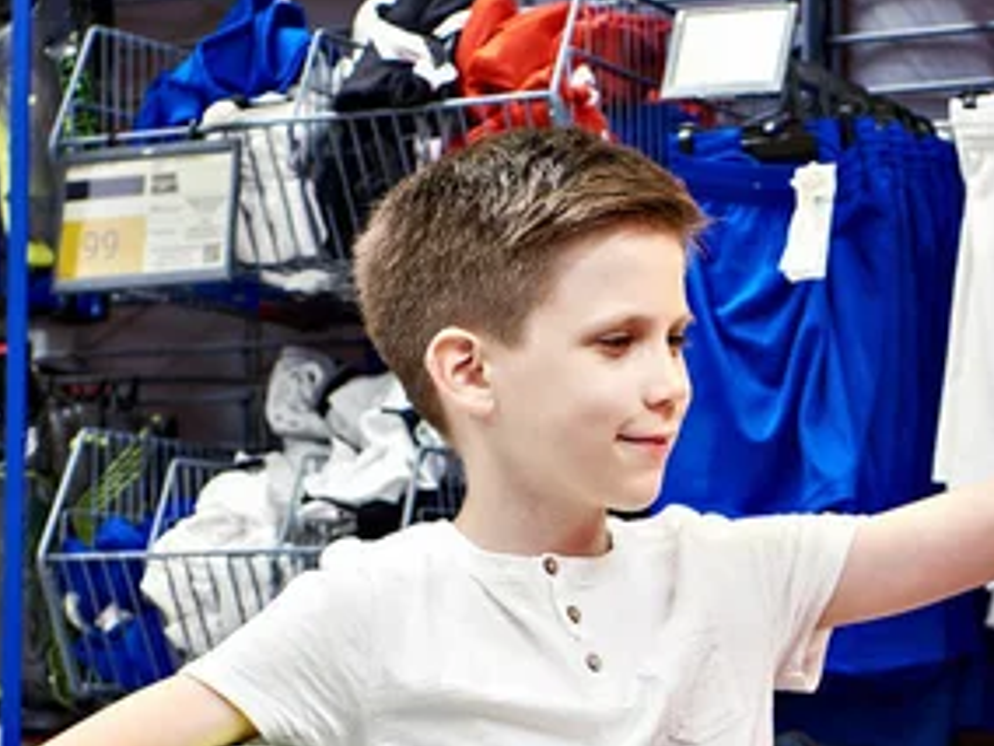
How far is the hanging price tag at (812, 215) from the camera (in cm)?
356.6
